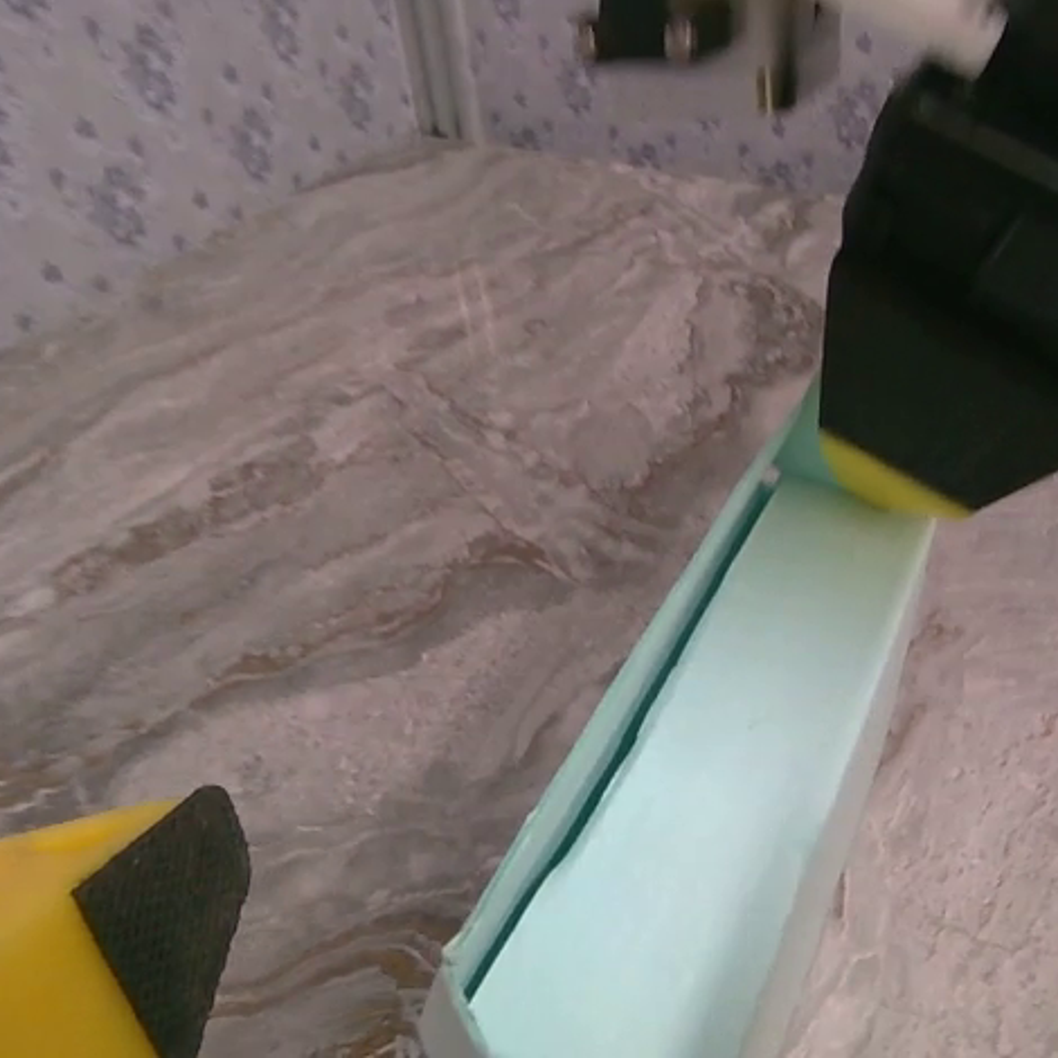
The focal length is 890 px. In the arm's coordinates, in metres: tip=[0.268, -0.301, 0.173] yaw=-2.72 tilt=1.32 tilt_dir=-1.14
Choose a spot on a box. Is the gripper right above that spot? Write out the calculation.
Box: pixel (647, 924)
Going straight down, the gripper lands at: (675, 1029)
Error right in the picture ≈ -0.005 m
Error up in the picture ≈ 0.014 m
Picture right, in the arm's axes = (cos(yaw), sin(yaw)) = (cos(-2.72), sin(-2.72)) = (-0.912, -0.409)
Picture up, in the arm's axes = (-sin(yaw), cos(yaw)) = (0.409, -0.912)
Move = error right * picture right + error up * picture up = -0.005 * (-0.912, -0.409) + 0.014 * (0.409, -0.912) = (0.010, -0.011) m
Target = tip + move = (0.268, -0.301) + (0.010, -0.011) = (0.278, -0.312) m
Length of the move = sqrt(0.010^2 + (-0.011)^2) = 0.015 m
Lined up (within 0.02 m)? 0.015 < 0.02, so yes
